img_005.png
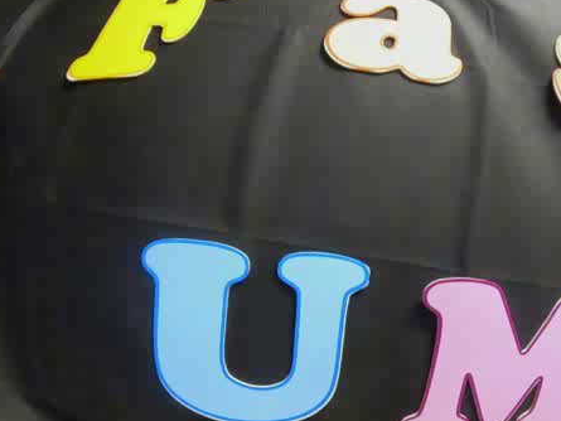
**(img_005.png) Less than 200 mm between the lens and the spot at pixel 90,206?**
No

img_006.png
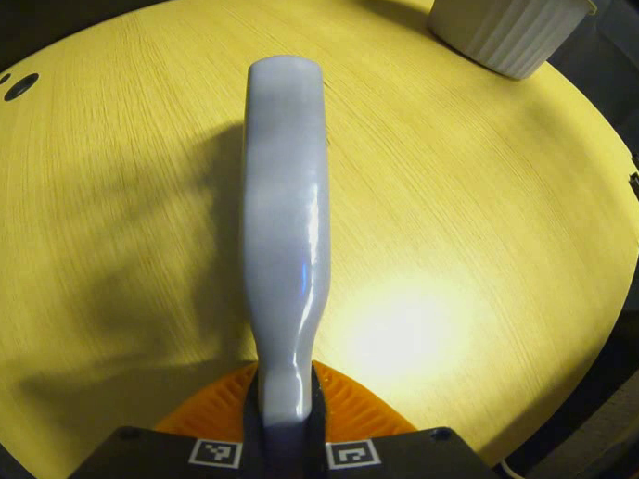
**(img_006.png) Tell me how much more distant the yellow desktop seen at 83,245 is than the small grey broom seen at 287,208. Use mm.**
42 mm

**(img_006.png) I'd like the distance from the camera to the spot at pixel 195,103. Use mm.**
171 mm

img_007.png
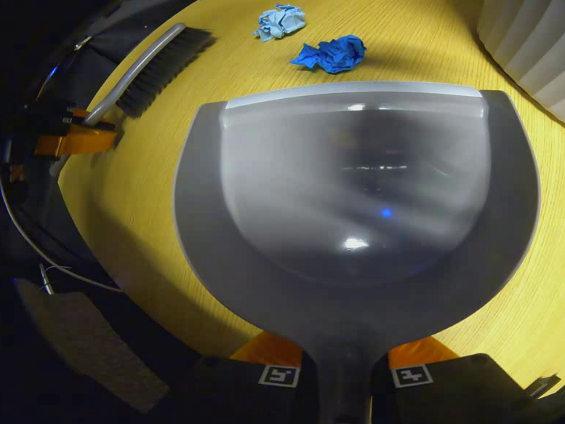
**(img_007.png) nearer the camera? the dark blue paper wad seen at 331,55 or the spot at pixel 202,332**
The dark blue paper wad seen at 331,55

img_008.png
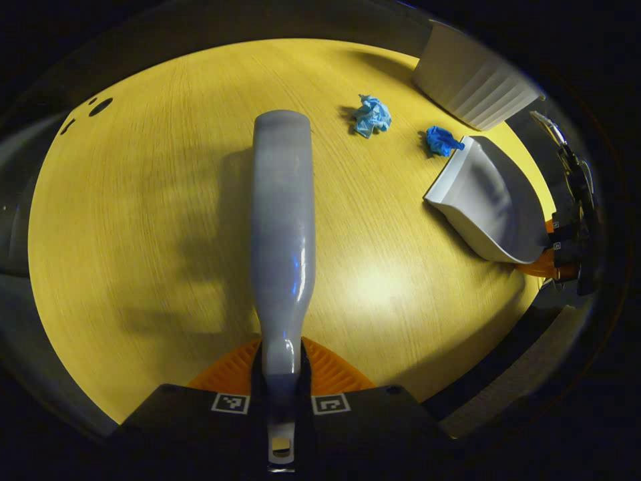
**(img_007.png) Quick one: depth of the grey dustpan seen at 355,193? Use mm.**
138 mm

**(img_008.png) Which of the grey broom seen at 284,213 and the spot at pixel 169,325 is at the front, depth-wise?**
The grey broom seen at 284,213

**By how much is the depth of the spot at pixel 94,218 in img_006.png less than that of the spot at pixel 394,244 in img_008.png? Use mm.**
50 mm

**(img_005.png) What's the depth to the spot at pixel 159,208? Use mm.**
541 mm

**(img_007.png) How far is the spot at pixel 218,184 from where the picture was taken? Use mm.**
165 mm

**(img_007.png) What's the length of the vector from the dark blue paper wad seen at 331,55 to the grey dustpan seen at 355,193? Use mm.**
115 mm

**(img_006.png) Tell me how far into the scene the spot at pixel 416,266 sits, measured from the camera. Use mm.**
177 mm

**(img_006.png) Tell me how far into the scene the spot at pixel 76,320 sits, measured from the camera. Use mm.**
125 mm

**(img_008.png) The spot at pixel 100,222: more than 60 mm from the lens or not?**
Yes

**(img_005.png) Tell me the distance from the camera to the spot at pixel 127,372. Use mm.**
512 mm

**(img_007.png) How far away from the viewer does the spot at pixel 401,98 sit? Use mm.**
117 mm

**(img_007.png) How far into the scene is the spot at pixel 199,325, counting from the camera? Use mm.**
183 mm

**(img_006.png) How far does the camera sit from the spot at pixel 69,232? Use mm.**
135 mm

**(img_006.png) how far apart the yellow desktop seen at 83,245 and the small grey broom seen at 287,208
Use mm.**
137 mm

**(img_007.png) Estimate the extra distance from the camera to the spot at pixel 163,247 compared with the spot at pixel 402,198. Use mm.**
72 mm

